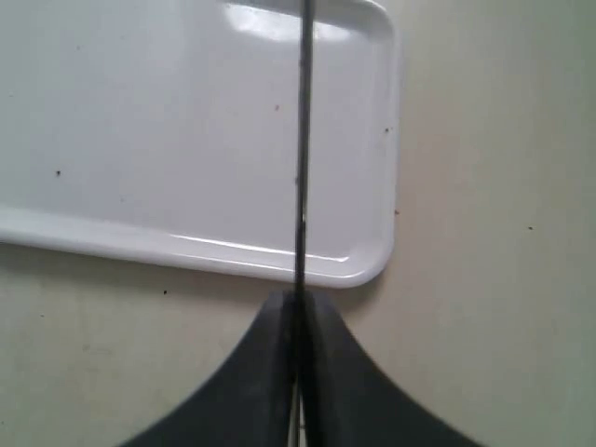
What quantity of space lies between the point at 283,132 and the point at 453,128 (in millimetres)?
112

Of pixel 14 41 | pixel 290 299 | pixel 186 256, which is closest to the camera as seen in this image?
pixel 290 299

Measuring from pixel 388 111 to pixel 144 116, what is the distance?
14.8cm

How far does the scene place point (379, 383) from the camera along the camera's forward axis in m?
0.076

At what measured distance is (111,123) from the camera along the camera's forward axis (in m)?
0.258

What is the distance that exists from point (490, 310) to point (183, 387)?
17.3 centimetres

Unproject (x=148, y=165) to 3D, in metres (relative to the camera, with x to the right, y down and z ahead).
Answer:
(-0.082, -0.021, 0.254)

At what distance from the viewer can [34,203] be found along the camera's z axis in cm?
23.8

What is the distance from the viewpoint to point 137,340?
22.7 centimetres

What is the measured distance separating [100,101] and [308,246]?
0.470 feet

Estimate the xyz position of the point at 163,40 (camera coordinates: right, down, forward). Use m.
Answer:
(-0.080, -0.098, 0.279)

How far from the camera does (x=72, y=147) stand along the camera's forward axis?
25.0 cm

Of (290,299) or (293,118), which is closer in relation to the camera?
(290,299)

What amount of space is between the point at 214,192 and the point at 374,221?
0.306 ft

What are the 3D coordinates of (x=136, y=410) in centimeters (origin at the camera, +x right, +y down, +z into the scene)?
(-7.5, 9.8, 21.8)

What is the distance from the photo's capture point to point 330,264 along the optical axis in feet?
0.825

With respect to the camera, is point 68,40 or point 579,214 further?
point 579,214

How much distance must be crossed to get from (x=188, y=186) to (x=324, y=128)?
0.294 feet

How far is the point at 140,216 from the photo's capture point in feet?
0.803

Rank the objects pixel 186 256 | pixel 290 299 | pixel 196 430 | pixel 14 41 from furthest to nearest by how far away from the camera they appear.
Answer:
pixel 14 41
pixel 186 256
pixel 290 299
pixel 196 430

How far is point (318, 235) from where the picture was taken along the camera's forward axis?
0.259 meters

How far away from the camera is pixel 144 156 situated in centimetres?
25.5

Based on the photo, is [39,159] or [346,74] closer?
[39,159]
